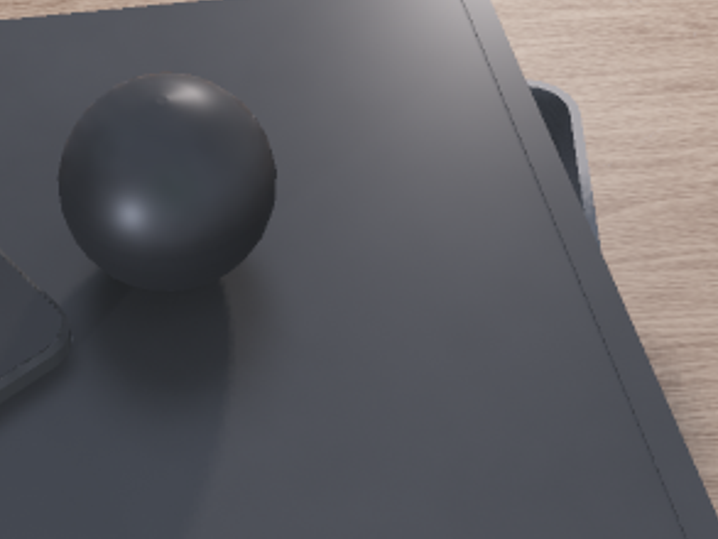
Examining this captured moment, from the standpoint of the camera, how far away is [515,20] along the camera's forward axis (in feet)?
3.776

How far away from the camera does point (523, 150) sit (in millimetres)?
393

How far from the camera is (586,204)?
35.84 inches

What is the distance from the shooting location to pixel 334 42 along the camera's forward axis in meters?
0.423

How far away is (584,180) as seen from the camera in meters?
0.926

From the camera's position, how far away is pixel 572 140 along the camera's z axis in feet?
3.146

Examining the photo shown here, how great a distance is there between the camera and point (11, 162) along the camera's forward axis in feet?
1.242

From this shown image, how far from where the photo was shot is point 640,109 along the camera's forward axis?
108.2 cm

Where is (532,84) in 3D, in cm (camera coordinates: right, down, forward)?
(12.6, -13.8, 99.0)

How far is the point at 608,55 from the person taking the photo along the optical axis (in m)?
1.125
